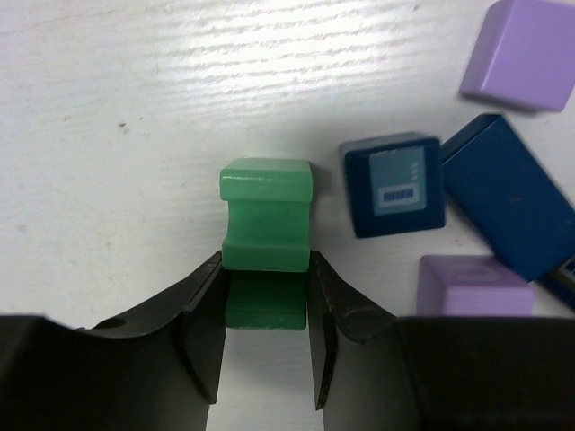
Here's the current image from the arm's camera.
What's the depth of the green block located at [266, 224] in this frame? approx. 5 in
Check whether the distance from the camera to the long blue block located at [508, 206] is below 7.4 in. yep
farther from camera: the dark blue cube located at [393, 184] than pixel [529, 138]? nope
